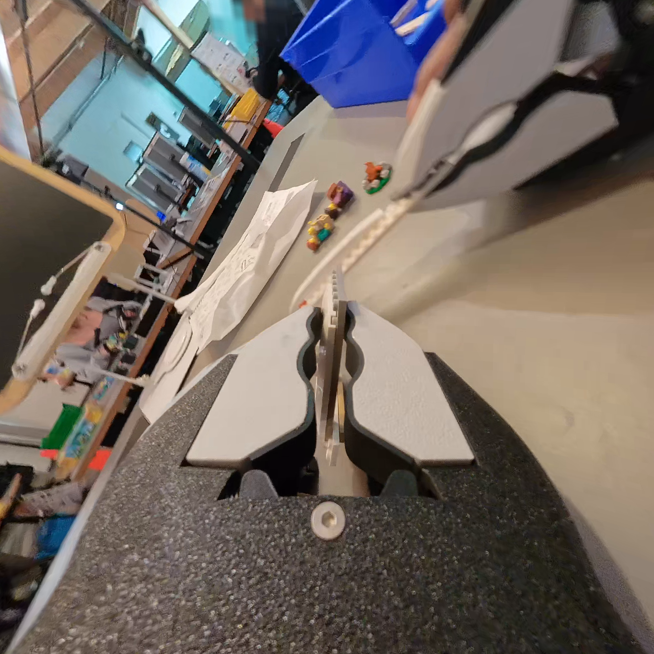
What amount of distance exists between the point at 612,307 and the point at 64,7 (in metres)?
7.710

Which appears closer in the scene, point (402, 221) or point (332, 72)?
point (402, 221)

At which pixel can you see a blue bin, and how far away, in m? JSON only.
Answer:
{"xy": [358, 53], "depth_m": 0.290}

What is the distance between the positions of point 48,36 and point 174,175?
4.899 meters

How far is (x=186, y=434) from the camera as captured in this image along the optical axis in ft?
0.226

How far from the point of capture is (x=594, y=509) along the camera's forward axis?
3.62 inches

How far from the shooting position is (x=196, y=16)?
489.5cm

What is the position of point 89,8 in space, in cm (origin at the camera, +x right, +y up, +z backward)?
(-41.5, 55.7, -50.3)

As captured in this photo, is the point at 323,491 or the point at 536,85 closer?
the point at 536,85

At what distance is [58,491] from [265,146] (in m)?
3.995

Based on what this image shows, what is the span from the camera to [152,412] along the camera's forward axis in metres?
0.431

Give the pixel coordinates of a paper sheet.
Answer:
(256, 253)

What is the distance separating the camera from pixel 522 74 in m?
0.108

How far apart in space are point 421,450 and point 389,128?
35.3cm

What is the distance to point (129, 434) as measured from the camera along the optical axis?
0.471 meters

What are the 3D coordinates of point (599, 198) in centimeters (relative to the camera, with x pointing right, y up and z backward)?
(12.9, 6.1, -13.2)

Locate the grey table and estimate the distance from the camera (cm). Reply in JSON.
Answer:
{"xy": [522, 374], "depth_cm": 12.3}

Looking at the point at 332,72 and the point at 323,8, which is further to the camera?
the point at 323,8

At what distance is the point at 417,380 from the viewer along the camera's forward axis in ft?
0.274

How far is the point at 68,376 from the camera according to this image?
9.790 ft
